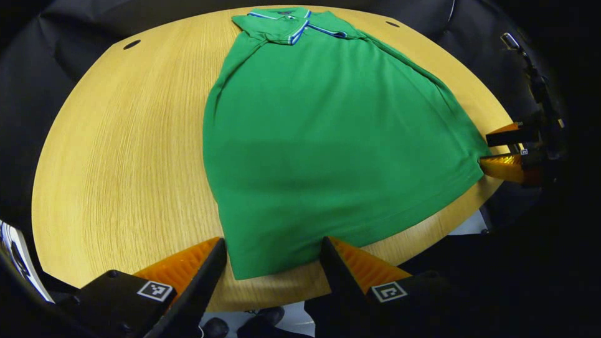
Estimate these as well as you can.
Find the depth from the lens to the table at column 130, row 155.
0.149 meters
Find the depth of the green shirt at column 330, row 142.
0.171 meters
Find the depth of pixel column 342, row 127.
0.181 meters
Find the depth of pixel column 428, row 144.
0.184 meters
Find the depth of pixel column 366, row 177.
0.160 meters
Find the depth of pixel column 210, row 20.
0.329 meters
